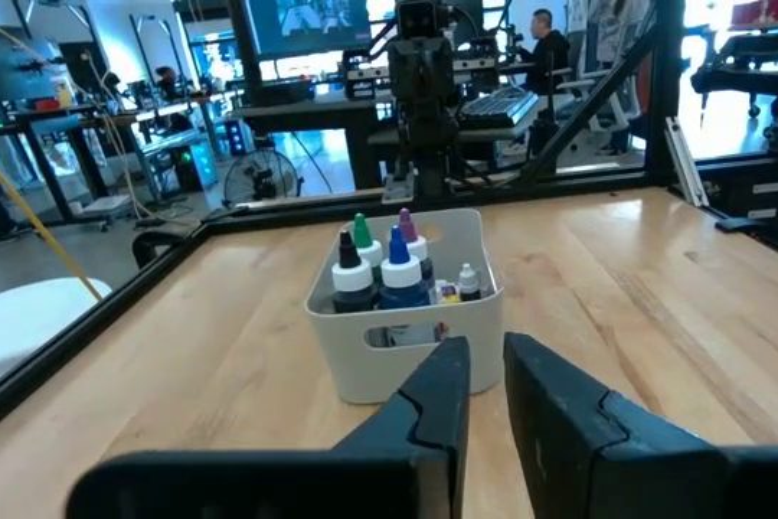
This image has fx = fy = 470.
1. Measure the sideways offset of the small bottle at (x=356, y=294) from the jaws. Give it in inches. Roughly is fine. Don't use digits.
Three inches left
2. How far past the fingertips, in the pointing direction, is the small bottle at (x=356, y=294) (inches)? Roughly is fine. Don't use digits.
Eight inches
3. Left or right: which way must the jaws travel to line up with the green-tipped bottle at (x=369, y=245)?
Left
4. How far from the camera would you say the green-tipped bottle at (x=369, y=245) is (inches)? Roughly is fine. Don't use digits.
Fourteen inches
